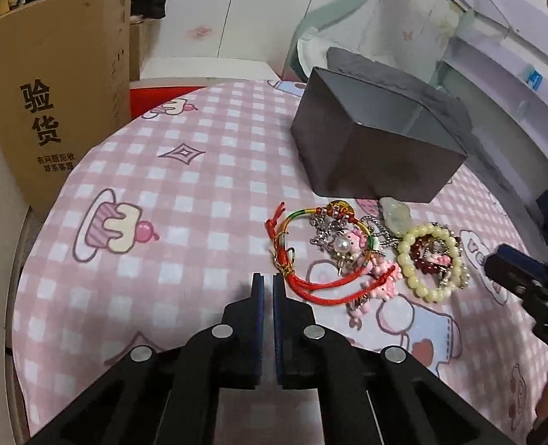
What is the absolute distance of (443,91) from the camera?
57.54 inches

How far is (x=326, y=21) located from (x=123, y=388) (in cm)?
153.1

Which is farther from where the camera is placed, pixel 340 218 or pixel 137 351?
pixel 340 218

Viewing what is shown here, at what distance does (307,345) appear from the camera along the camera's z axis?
2.90 inches

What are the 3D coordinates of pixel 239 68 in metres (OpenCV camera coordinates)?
(-0.161, -0.735, 1.085)

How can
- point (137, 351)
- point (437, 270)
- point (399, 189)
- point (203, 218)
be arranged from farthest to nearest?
point (399, 189)
point (437, 270)
point (203, 218)
point (137, 351)

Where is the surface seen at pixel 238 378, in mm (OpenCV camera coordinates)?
(-10, 44, 64)

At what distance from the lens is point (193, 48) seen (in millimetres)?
1054

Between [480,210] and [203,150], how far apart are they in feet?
1.130

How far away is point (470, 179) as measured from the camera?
320mm

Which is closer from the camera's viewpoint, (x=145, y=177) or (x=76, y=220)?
(x=76, y=220)

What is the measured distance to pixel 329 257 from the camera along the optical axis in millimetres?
163

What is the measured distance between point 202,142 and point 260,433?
20.1 centimetres

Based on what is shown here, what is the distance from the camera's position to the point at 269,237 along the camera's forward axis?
0.161 metres

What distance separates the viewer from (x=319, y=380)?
6.4 cm

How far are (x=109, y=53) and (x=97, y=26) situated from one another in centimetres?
10.8

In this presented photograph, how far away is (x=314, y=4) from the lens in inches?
38.93

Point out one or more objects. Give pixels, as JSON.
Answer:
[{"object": "red cord bracelet", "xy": [308, 268]}, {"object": "cream bead bracelet", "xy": [428, 261]}, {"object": "cardboard box", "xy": [55, 95]}]
